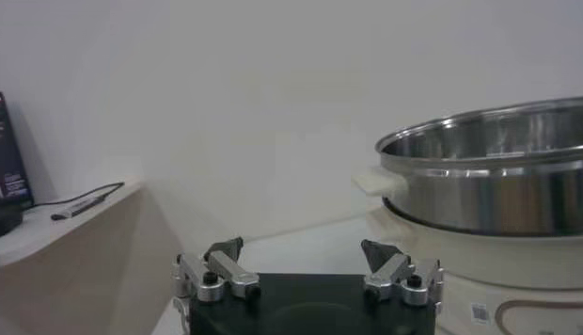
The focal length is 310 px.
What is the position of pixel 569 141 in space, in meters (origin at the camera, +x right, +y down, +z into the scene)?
(0.382, -0.035, 0.420)

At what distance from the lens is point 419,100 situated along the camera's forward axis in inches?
27.11

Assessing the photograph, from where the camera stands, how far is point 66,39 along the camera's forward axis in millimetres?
668

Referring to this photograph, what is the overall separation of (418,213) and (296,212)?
0.432m

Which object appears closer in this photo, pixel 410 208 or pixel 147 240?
pixel 410 208

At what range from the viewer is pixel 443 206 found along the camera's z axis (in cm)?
30.2

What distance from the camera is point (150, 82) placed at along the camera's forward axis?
685mm

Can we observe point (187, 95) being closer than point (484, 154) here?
No

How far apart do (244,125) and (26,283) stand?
0.692 m

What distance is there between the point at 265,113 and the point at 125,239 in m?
0.464

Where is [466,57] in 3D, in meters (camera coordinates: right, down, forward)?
(0.381, -0.238, 0.667)

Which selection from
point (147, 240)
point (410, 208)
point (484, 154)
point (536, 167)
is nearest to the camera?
point (536, 167)

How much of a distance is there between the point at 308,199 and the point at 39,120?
2.117 ft

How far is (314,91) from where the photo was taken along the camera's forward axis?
68.8cm

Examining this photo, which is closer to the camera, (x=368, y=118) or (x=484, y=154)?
(x=484, y=154)

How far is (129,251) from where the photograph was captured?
76.3cm

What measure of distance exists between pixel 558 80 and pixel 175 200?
0.902 meters

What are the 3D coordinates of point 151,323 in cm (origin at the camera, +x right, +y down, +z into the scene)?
(-36.7, 40.9, 80.6)

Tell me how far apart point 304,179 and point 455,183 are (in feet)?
1.506

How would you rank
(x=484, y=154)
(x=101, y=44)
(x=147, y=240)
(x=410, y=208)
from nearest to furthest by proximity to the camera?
(x=410, y=208), (x=484, y=154), (x=101, y=44), (x=147, y=240)

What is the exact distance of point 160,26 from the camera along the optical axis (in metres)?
0.662

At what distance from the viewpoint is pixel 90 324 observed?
2.638 feet

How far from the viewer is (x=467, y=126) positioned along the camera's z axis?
482 mm
